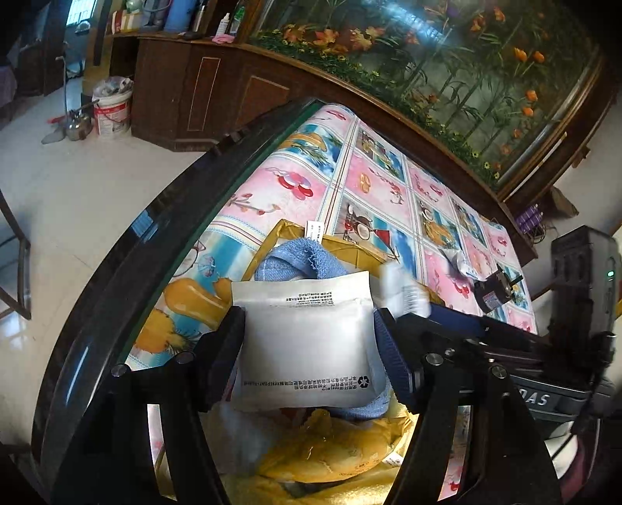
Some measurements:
does the electric motor @ (x=494, y=290) sit closer to the lens than the yellow tray @ (x=342, y=243) does
Return a boolean.
false

Is the surface at (x=481, y=320) or the gold packet @ (x=329, y=450) the nearer one? Answer in a sentence.
The closer one is the gold packet @ (x=329, y=450).

How far are the blue cloth @ (x=299, y=256) and the gold packet @ (x=329, y=450) from each other? Answer in a sentence.
It comes to 13 cm.

I'd like the distance from the camera to the white puffy pouch @ (x=307, y=341). Tell me briefly.
Somewhere near 11 cm.

